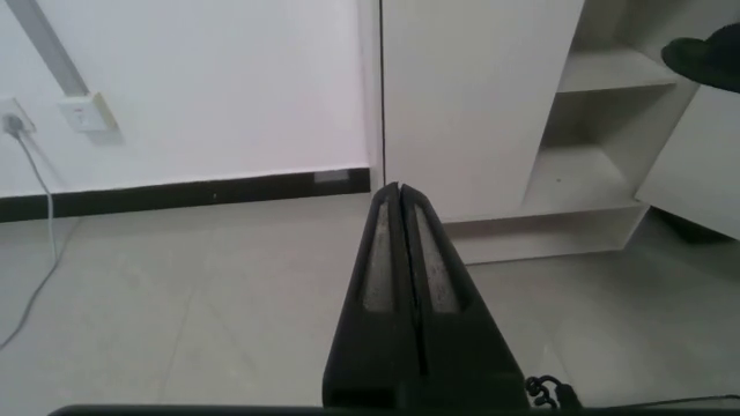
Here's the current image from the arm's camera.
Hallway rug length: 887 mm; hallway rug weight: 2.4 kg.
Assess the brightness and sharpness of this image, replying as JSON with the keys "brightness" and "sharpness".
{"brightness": "somewhat dim, indoor lighting", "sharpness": "slightly soft"}
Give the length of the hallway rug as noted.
887 mm
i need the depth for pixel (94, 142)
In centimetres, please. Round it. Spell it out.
sixty-nine centimetres
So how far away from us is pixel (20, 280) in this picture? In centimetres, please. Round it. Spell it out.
sixty-eight centimetres
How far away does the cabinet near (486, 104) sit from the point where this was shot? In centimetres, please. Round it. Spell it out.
forty-seven centimetres
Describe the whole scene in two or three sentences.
A black gripper points out over a pale, smooth floor in an indoor room. Behind it are a white wall with a dark baseboard and power outlets, and a white cabinet with empty shelves showing on the right. A cable hangs from an outlet on the left, and a dark green object juts in at the upper right.
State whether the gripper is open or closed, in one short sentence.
The gripper is closed.
